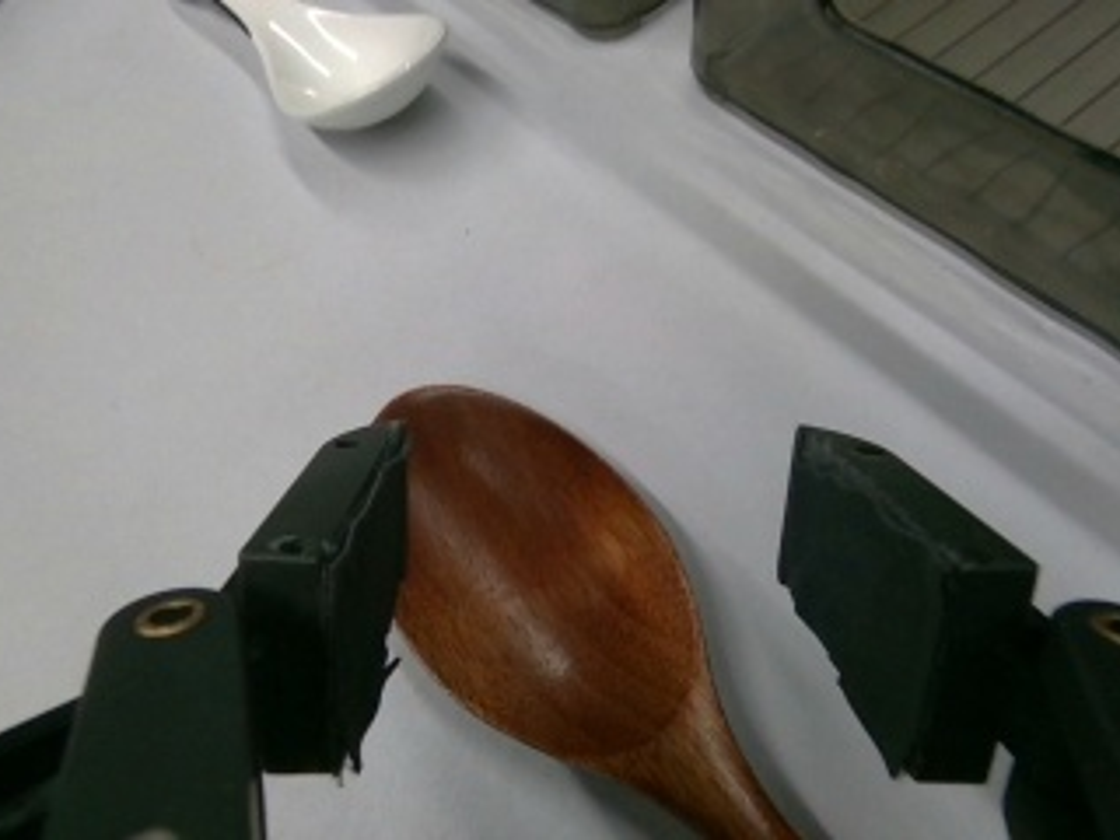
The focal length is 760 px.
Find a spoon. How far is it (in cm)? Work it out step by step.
Location: (551, 624)
Edge pixels: (439, 681), (685, 578)
Span in the image = √((685 - 439)² + (681 - 578)²) = 267 px
Actual span ≈ 3.9 cm
Depth = focal length × actual span / span in the image = 760 × 3.9 / 267 = 11.1 cm
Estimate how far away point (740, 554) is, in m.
0.123
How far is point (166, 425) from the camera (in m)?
0.156
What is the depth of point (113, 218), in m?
0.192
